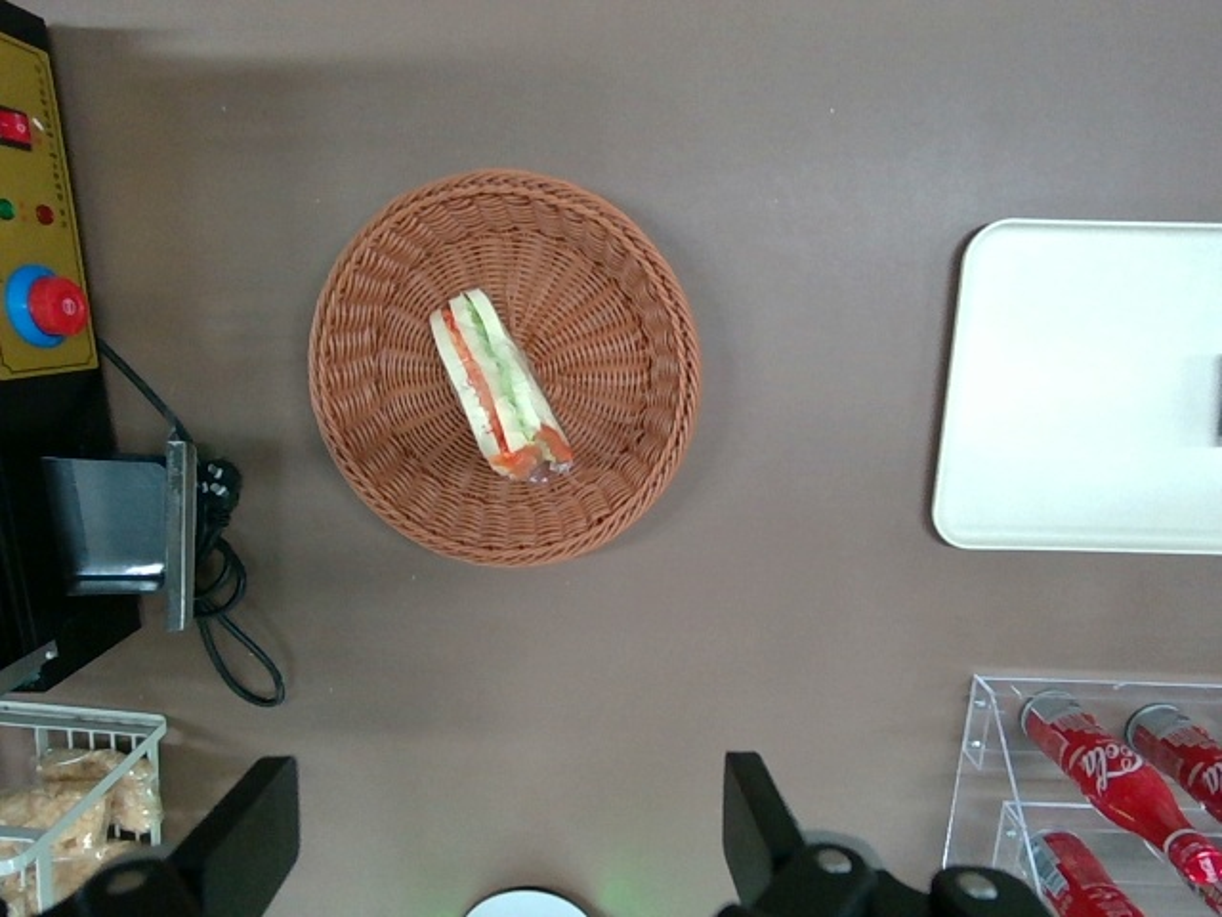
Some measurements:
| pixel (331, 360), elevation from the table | 48mm |
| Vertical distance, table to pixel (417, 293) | 16mm |
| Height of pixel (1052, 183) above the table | 0mm |
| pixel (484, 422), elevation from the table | 118mm |
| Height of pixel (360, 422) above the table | 35mm |
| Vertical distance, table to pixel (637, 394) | 17mm |
